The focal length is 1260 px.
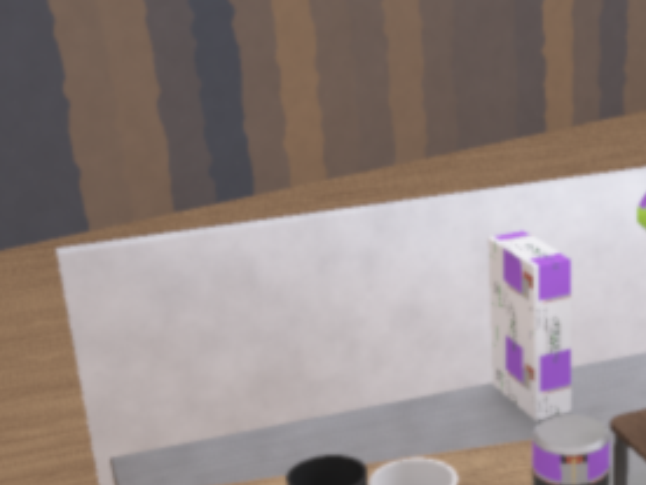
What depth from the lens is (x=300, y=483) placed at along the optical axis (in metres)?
1.047

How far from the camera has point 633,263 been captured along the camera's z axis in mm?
1723

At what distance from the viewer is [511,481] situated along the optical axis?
1.201 m

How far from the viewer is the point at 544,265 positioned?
49.44 inches
